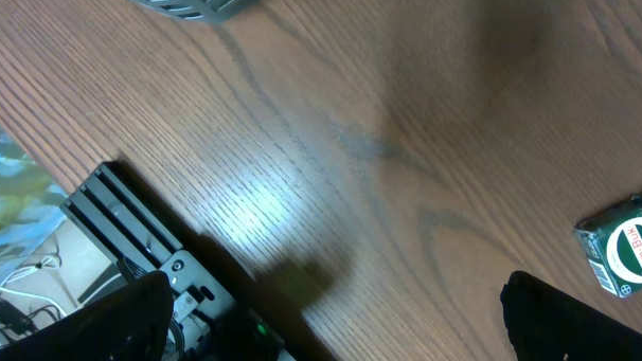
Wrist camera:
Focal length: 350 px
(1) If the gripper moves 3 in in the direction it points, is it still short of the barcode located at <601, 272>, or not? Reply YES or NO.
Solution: YES
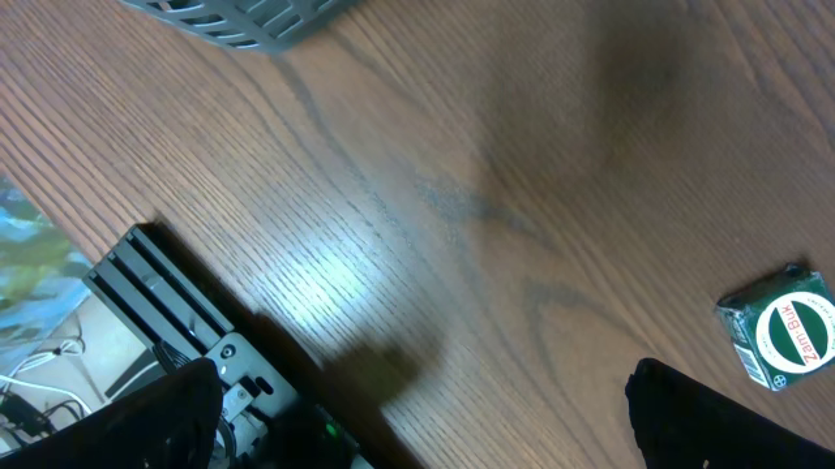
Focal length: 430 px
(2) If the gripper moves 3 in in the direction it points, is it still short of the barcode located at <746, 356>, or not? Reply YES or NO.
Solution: YES
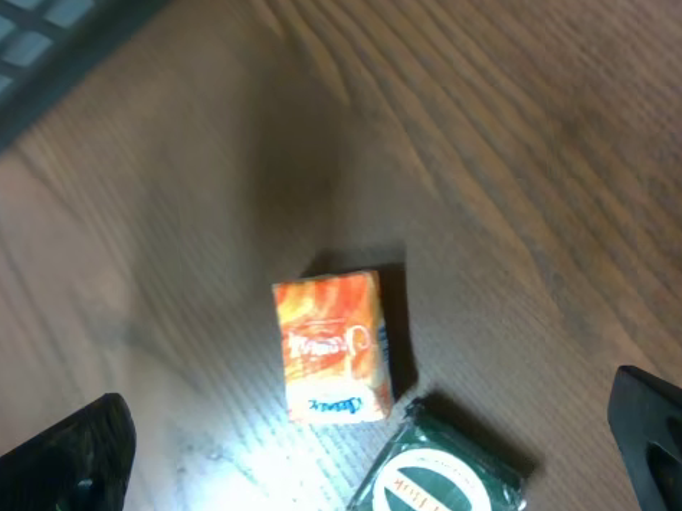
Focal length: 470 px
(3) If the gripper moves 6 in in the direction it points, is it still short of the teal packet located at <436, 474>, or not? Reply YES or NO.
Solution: NO
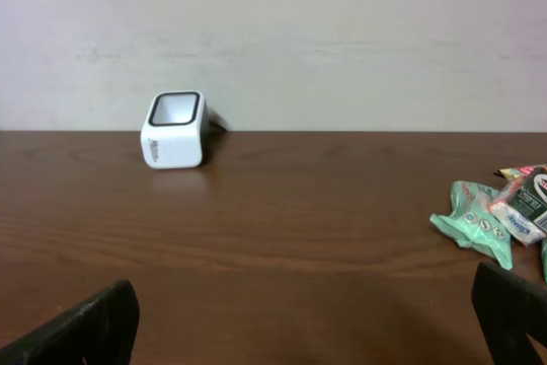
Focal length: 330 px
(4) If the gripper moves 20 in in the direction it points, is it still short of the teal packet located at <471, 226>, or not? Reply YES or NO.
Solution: NO
